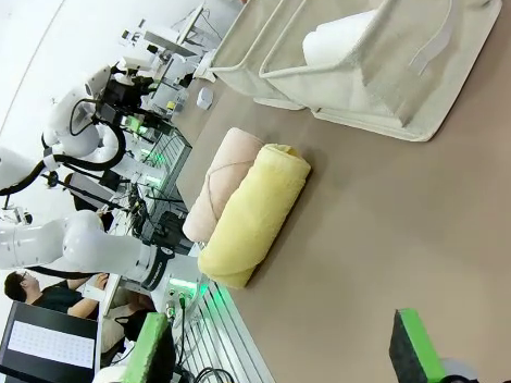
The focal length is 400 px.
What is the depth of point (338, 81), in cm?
38.0
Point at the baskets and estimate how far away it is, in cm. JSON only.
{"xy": [398, 49], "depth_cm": 34.2}
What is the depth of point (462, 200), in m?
0.34
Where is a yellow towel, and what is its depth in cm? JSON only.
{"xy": [251, 219], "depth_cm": 54.2}
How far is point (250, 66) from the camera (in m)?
0.60
